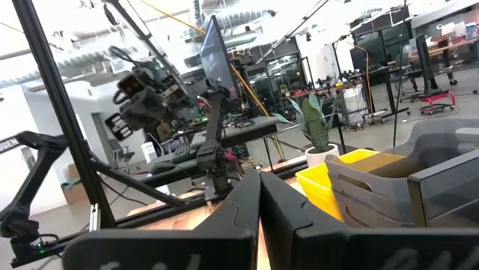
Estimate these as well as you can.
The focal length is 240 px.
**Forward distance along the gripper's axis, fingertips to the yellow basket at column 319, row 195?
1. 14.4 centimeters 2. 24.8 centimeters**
2.

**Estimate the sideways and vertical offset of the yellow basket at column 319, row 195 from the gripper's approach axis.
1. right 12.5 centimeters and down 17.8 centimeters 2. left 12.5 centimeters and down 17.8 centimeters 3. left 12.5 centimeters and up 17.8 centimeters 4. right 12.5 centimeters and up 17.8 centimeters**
1.

